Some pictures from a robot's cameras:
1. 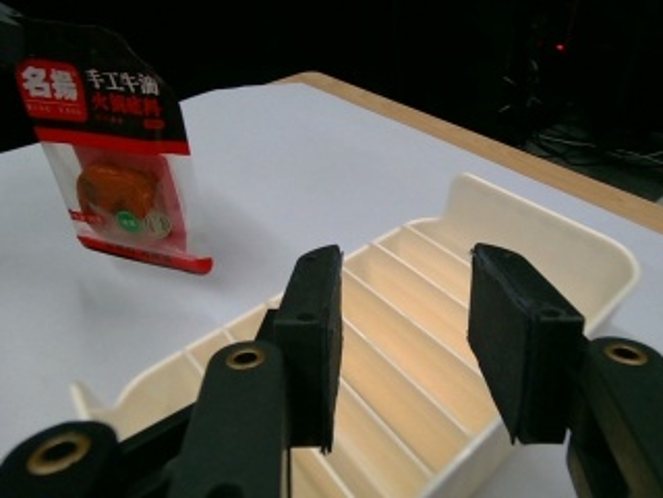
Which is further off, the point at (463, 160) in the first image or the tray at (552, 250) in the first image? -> The point at (463, 160) in the first image
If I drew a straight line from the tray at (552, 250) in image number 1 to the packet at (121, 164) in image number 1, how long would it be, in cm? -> 26 centimetres
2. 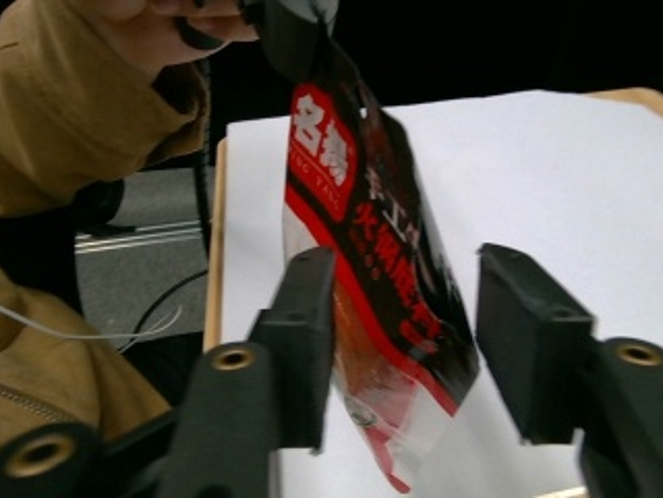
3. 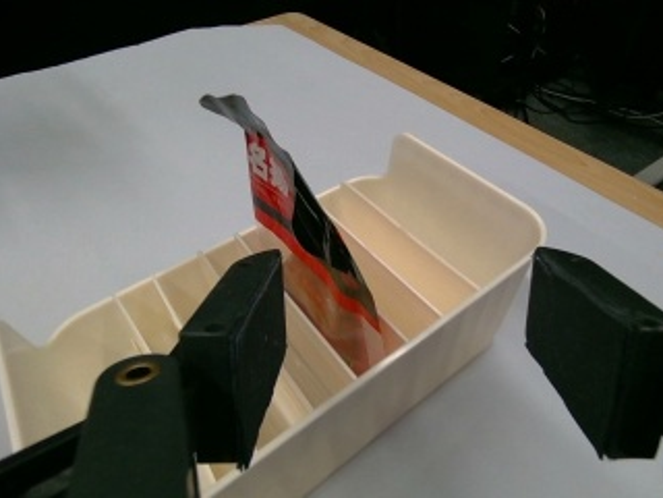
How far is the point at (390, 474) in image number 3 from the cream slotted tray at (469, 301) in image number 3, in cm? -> 10 centimetres
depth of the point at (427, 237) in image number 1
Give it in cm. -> 28 centimetres
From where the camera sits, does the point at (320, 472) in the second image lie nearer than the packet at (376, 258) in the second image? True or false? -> False
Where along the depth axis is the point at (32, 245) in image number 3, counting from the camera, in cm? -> 36 centimetres
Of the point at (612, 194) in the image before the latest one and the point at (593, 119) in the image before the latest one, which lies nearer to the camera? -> The point at (612, 194) in the image before the latest one
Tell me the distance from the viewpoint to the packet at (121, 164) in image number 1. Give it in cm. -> 28 centimetres
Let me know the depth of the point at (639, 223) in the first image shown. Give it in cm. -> 39 centimetres
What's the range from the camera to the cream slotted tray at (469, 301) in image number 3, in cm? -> 19 centimetres
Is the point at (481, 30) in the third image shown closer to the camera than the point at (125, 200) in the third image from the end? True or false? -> False
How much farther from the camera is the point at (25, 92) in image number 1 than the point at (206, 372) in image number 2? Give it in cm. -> 21 centimetres
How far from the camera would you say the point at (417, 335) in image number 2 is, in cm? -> 12 centimetres
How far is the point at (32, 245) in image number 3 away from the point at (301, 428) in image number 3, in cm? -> 31 centimetres
